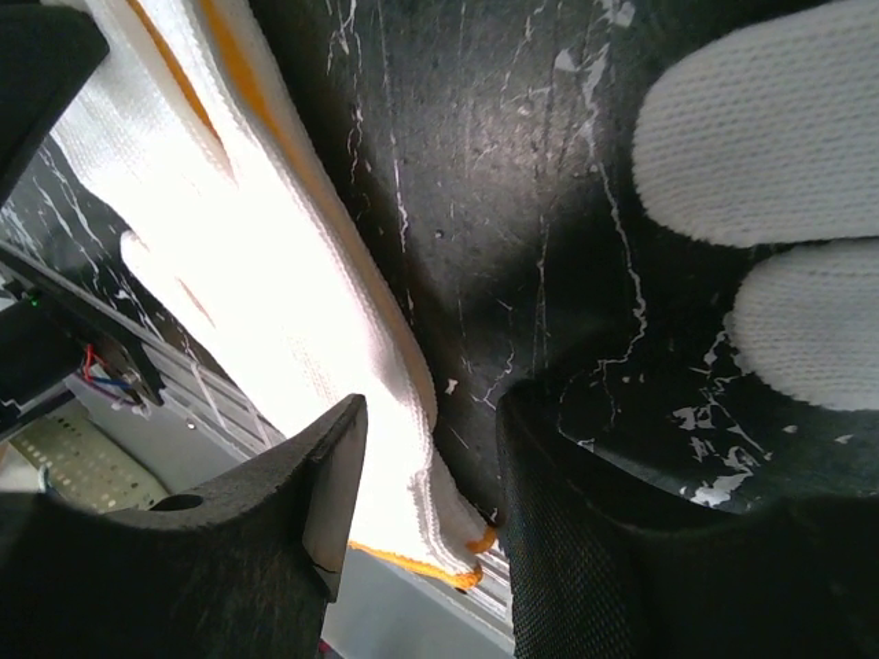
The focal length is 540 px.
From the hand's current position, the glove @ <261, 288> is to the left.
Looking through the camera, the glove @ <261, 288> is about 17.6 cm away.
